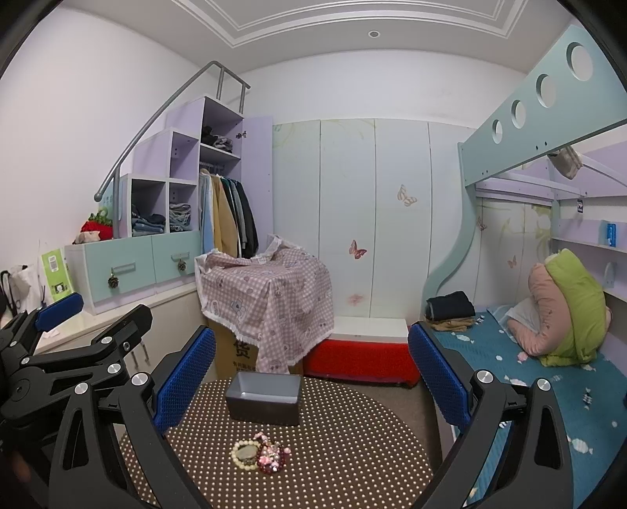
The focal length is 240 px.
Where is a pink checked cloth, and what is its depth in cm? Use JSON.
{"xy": [275, 301], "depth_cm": 108.3}
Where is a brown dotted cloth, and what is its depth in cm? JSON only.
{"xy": [356, 456], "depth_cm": 30.9}
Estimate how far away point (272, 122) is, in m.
1.721
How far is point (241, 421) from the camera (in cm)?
40.0
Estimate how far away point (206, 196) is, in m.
1.328
